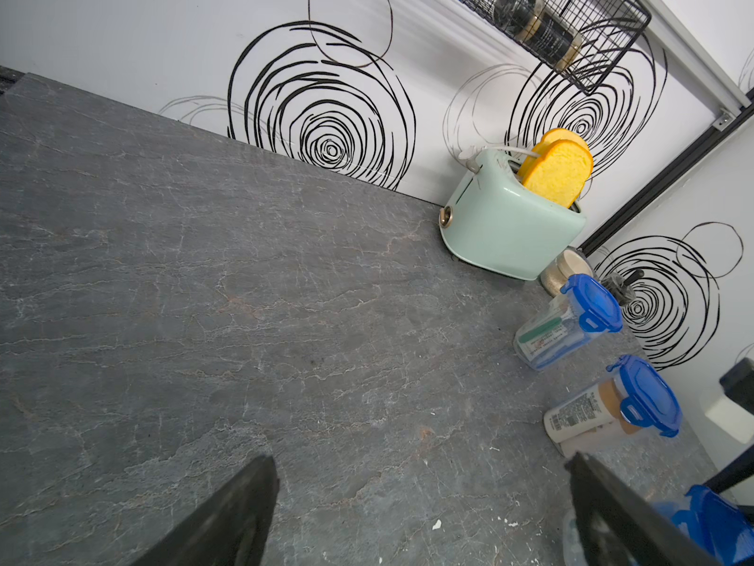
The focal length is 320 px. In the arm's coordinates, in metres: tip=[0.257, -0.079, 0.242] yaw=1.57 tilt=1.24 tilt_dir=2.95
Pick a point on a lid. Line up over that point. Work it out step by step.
Lid: pixel (651, 407)
Where the gripper would land: (275, 541)
Offset right in the picture ≈ 0.339 m
Offset up in the picture ≈ 0.112 m
Picture right, in the arm's axes = (cos(yaw), sin(yaw)) = (cos(1.57), sin(1.57)) = (0.001, 1.000)
Picture up, in the arm's axes = (-sin(yaw), cos(yaw)) = (-1.000, 0.001)
Move = offset right · picture right + offset up · picture up = 0.339 · (0.001, 1.000) + 0.112 · (-1.000, 0.001) = (-0.112, 0.339) m
New position = tip + move = (0.257, -0.079) + (-0.112, 0.339) = (0.145, 0.260) m
Distance to move = √((-0.112)² + 0.339²) = 0.357 m
Lined up before the move (within 0.02 m)? 0.357 ≥ 0.02, so no
